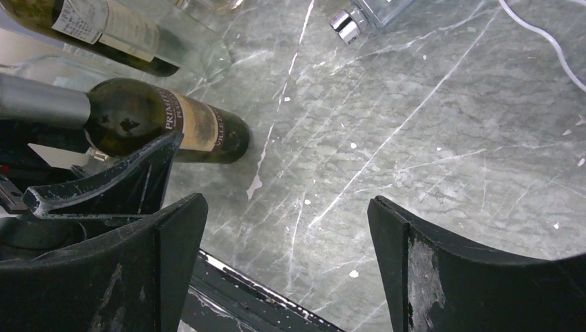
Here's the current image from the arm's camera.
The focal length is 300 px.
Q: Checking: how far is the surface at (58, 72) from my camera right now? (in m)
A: 0.30 meters.
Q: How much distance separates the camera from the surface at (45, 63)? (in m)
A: 0.30 meters.
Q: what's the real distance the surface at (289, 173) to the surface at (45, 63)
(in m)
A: 0.29 meters.
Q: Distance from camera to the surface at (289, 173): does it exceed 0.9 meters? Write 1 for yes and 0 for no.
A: 0
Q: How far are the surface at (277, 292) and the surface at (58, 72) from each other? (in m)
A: 0.36 meters.
